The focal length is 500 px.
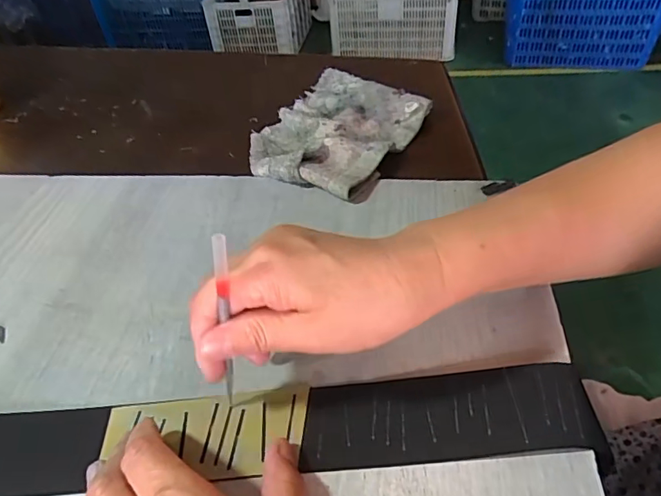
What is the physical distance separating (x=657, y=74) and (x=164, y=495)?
2.396 meters

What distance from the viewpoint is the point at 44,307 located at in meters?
0.360

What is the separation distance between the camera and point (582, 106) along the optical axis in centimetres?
194.1

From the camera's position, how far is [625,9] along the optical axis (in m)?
1.868

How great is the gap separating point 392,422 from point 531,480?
0.246 feet

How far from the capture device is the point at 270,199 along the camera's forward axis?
1.422 feet

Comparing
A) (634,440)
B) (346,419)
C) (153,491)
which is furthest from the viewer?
(634,440)

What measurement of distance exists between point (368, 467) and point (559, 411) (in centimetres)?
10.8

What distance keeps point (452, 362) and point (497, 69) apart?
217.2cm

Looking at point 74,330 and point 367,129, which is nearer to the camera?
point 74,330

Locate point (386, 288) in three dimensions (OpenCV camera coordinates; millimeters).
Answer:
(27, 20, 237)

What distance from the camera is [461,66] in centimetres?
223.8

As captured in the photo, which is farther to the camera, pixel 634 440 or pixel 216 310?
pixel 634 440

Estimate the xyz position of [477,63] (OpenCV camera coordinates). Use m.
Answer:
(0.662, -0.834, 2.240)

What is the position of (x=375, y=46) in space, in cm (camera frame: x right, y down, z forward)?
(21.0, -94.7, 232.6)

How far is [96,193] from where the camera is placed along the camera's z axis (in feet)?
1.478

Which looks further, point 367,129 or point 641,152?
point 367,129

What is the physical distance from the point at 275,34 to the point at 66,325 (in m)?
2.238

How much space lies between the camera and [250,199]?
17.14 inches

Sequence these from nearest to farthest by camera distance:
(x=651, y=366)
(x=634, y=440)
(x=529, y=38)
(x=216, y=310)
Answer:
(x=216, y=310) → (x=634, y=440) → (x=651, y=366) → (x=529, y=38)

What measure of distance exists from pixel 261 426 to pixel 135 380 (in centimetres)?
9.1

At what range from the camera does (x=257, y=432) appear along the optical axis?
279 mm

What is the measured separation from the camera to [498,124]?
1976 millimetres
